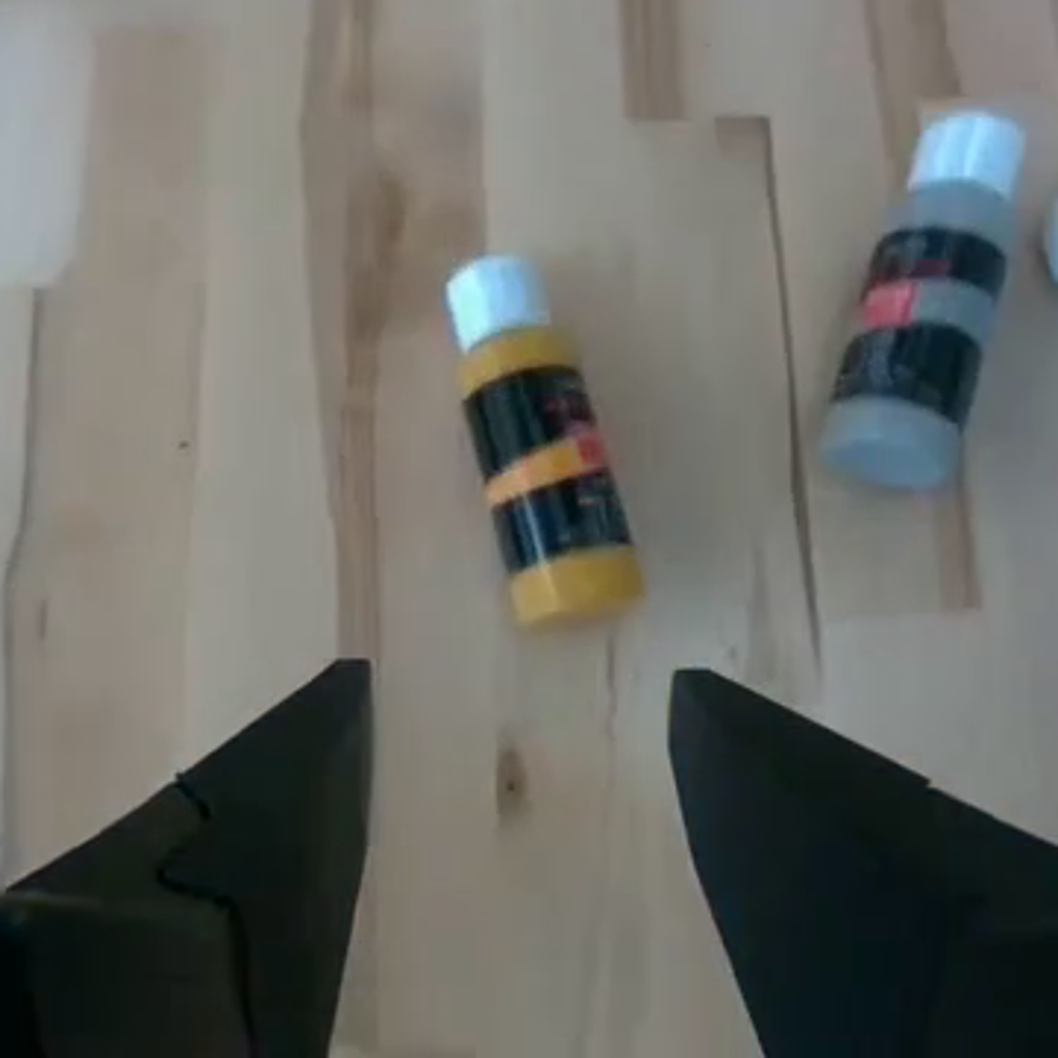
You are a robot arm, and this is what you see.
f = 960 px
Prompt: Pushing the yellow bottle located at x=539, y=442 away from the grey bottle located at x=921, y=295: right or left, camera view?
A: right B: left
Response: B

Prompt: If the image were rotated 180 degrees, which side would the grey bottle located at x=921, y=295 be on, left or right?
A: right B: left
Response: B

